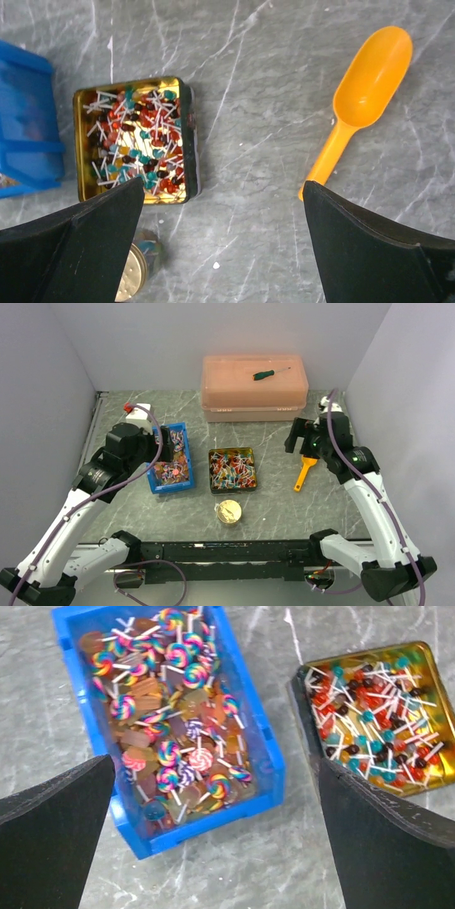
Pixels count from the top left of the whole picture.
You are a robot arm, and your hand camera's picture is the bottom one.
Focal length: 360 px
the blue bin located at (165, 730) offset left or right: left: 6.3 centimeters
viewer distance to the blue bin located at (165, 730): 38.0 centimeters
